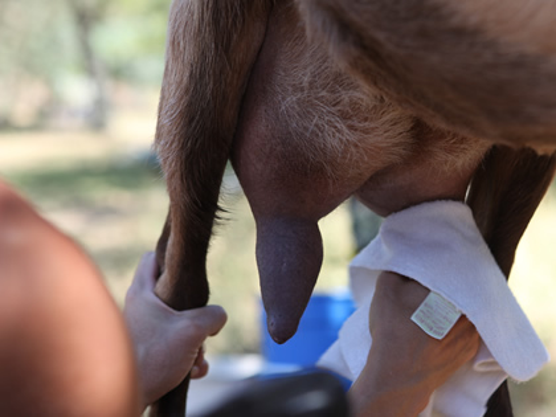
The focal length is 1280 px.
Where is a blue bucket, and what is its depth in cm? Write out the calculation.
Pixel: (310, 331)
Edge pixels: (268, 362), (351, 299)
Apparent span = sqrt((351 - 268)^2 + (362 - 299)^2) = 104 px
Actual span ≈ 25.0 cm
Distance from the camera = focal length * actual span / apparent span = 1280 * 25.0 / 104 = 307.7 cm
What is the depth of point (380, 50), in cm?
173.9
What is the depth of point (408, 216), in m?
2.144
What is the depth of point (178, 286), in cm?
223.9
